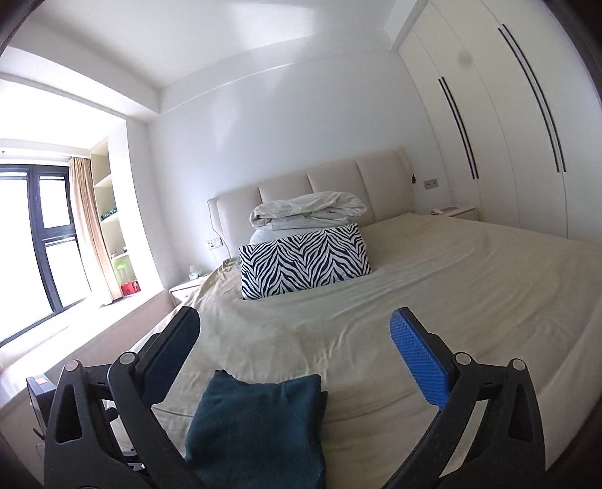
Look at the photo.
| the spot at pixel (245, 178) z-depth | 2.20 m |
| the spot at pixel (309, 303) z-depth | 0.88 m |
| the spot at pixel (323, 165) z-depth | 2.08 m |
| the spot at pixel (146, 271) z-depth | 2.00 m |
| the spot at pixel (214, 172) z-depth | 2.21 m |
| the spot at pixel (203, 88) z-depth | 2.08 m |
